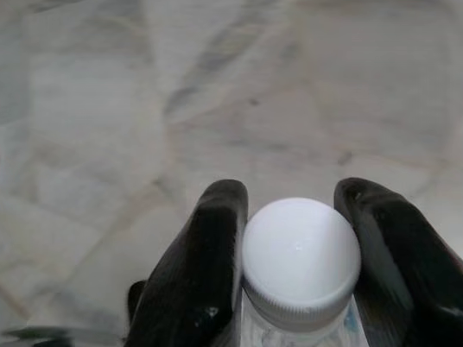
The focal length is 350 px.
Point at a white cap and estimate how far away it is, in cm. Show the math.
Pixel: (301, 249)
Edge pixels: (301, 198), (301, 331)
Apparent size = 331 − 198 = 133 px
Actual size ≈ 3.0 cm
Distance = focal length × actual size / apparent size = 350 × 3.0 / 133 = 7.9 cm
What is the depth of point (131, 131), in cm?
81.7
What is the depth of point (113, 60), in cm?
86.0
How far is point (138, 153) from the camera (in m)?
0.80
